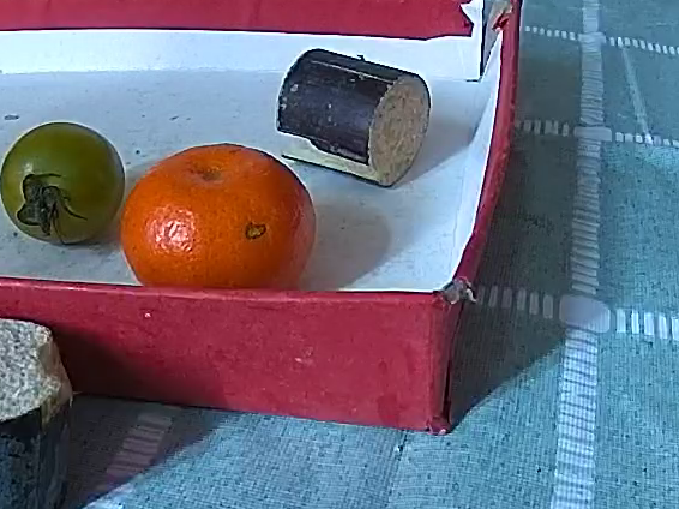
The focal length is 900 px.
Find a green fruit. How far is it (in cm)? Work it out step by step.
Location: (59, 173)
Opposite edges: (50, 240), (73, 124)
Apparent size = √((73 - 50)² + (240 - 124)²) = 118 px
Actual size ≈ 3.2 cm
Depth = focal length × actual size / apparent size = 900 × 3.2 / 118 = 24.4 cm
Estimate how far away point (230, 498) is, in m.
0.172
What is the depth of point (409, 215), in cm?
25.2
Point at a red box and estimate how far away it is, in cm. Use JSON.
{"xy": [325, 352], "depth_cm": 17.4}
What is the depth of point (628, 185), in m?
0.271
